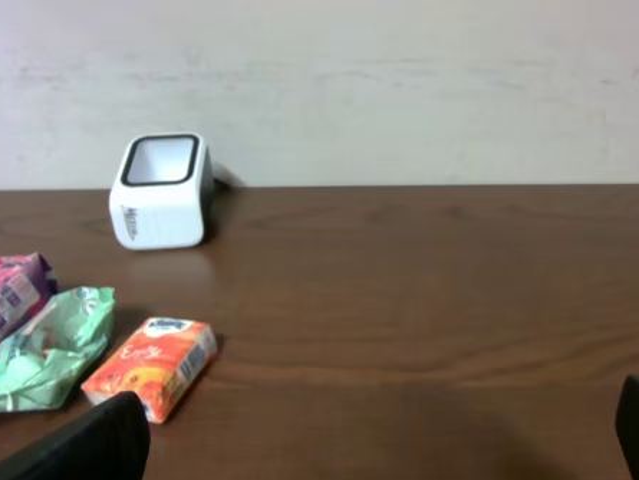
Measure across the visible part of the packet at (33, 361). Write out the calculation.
Real span: about 5.2 cm
Edge pixels: (8, 339), (68, 392)
Apparent span = sqrt((68 - 8)^2 + (392 - 339)^2) = 80 px
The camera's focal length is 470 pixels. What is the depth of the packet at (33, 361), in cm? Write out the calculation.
Distance = focal length * real span / apparent span = 470 * 5.2 / 80 = 30.6 cm
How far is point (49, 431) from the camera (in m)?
0.292
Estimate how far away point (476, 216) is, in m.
0.541
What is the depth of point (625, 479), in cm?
25.9
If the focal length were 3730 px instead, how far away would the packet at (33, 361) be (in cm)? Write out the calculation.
Distance = focal length * real span / apparent span = 3730 * 5.2 / 80 = 242.4 cm
